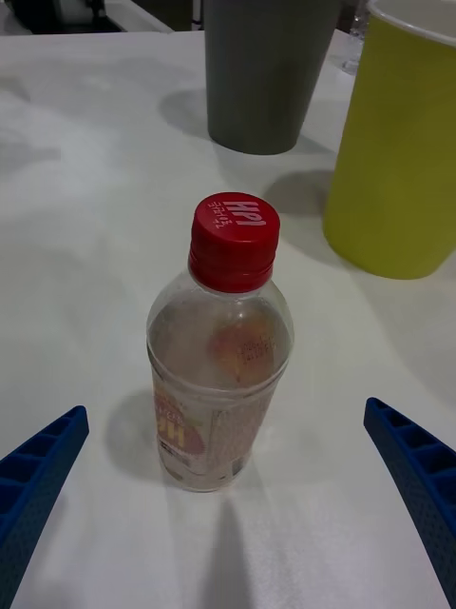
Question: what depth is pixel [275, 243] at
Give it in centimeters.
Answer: 12.6 cm.

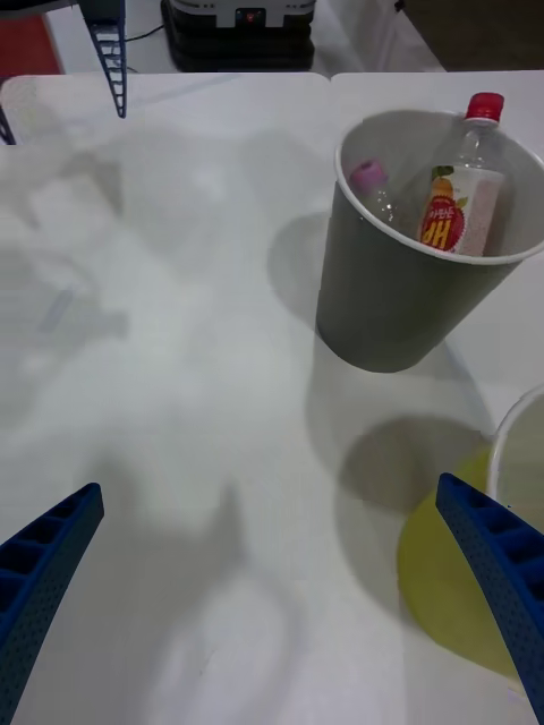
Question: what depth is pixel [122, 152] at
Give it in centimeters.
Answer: 70.1 cm.

